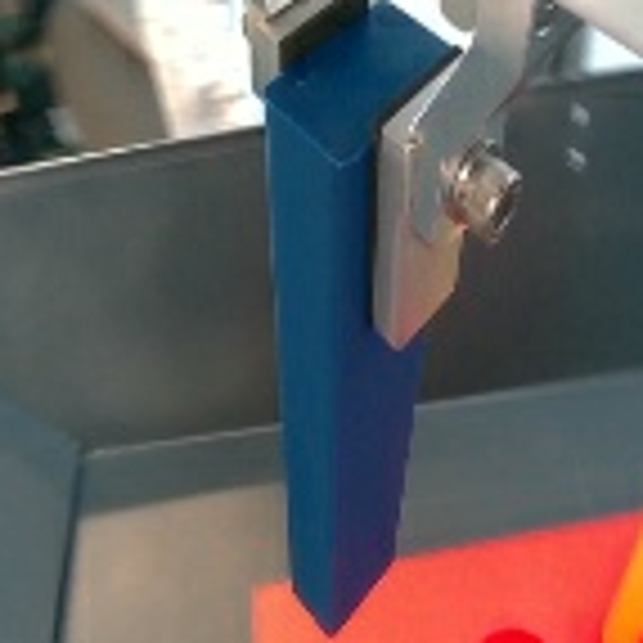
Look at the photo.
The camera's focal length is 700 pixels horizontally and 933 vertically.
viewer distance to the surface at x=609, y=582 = 0.33 metres
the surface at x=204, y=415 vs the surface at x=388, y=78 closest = the surface at x=388, y=78
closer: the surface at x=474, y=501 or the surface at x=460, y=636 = the surface at x=460, y=636
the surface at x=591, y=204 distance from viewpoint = 0.40 metres
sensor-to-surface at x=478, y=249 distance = 0.41 metres
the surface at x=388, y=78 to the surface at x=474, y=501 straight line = 0.32 metres
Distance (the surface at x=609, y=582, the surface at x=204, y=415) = 0.25 metres
